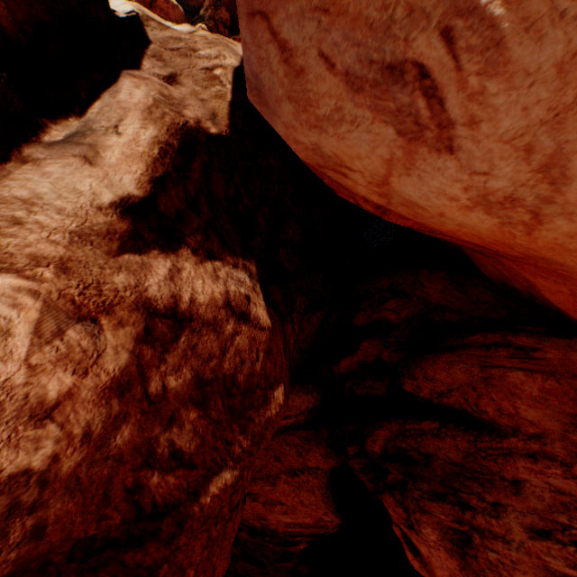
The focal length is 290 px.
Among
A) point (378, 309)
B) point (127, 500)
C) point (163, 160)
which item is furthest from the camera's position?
point (378, 309)

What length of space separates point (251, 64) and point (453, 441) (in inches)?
346

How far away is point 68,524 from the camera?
10.6 ft

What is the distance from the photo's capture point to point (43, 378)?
3.19 m

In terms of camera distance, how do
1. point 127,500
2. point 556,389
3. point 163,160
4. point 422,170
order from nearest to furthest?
point 422,170, point 127,500, point 163,160, point 556,389

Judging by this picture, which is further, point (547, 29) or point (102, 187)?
point (102, 187)

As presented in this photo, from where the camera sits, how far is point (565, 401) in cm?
612

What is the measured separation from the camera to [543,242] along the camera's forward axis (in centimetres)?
340

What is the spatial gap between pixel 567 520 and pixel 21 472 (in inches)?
354

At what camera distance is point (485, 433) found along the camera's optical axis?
657 centimetres

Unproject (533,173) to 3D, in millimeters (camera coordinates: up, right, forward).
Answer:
(1169, 2489, 2934)

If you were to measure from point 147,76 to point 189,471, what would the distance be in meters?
7.68

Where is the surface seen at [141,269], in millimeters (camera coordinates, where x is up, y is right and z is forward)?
(298, -2269, 4441)

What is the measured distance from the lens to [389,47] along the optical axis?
2988 millimetres

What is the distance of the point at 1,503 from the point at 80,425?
84cm

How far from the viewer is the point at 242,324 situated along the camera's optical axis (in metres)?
6.00

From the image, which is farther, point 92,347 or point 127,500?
point 127,500

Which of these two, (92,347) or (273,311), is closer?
(92,347)

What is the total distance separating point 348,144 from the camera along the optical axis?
3.93 m

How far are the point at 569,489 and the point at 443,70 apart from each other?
7946mm

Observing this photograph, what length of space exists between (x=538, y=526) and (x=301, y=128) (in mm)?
8670

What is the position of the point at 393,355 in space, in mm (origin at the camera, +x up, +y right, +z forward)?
(-2028, 3171, 8711)

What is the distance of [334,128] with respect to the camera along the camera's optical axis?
3.88 metres
